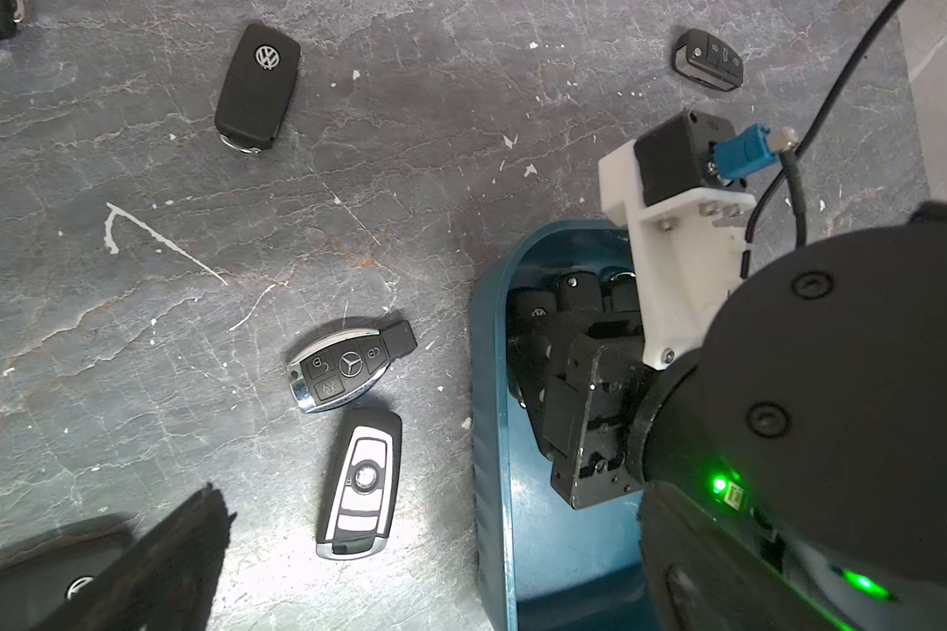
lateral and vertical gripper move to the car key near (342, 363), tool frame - 5.0cm left, 6.0cm down
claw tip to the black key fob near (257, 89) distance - 22.7cm
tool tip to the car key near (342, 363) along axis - 12.9cm
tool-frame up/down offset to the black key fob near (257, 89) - 6.6cm up
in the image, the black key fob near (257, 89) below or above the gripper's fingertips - above
